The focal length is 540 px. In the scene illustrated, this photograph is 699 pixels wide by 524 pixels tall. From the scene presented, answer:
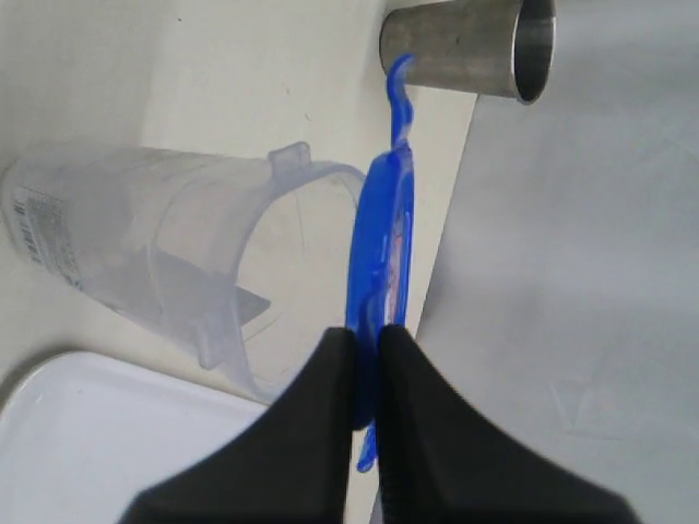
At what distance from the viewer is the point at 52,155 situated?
0.841ft

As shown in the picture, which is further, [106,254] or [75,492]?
[75,492]

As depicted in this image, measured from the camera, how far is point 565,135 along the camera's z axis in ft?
1.878

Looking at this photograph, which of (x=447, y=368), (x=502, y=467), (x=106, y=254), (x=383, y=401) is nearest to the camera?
(x=502, y=467)

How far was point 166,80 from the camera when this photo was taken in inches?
12.10

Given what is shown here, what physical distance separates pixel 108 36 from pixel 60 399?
0.629 feet

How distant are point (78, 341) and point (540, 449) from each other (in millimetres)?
450

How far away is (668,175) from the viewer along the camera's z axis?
0.514 metres

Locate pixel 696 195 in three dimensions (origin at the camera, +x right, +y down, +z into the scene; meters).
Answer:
(0.320, -0.041, 0.500)

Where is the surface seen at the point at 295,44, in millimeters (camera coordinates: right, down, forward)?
(-38, -139, 383)

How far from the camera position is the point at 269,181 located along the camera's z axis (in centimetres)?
15.9

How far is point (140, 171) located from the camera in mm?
201

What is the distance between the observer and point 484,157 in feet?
2.027

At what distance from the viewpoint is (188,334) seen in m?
0.163

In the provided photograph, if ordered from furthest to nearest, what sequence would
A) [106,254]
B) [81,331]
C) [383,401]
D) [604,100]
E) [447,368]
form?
[447,368] → [604,100] → [81,331] → [106,254] → [383,401]

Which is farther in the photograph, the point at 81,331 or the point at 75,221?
the point at 81,331

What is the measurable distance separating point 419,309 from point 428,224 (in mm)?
101

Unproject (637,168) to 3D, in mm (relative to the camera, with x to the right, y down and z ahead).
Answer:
(282, -70, 531)

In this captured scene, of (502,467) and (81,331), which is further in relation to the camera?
(81,331)

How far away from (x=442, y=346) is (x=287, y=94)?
35.7cm

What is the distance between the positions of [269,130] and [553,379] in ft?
1.251

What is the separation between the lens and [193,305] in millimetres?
158

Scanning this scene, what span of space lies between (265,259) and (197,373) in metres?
0.165
